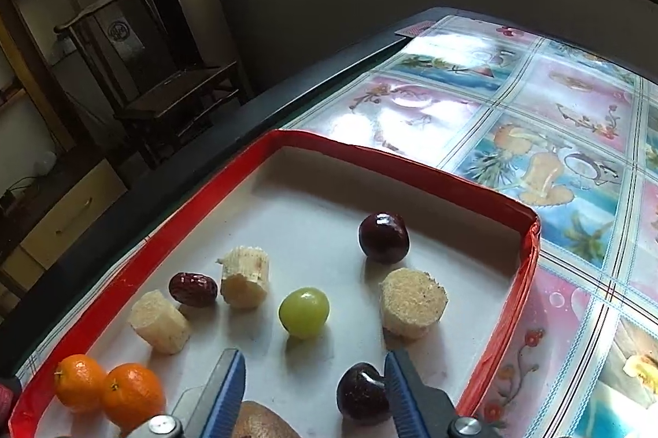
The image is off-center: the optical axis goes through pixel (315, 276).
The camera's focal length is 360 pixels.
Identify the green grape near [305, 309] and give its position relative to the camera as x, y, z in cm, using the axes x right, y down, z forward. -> (-0.4, 1.9, 17.1)
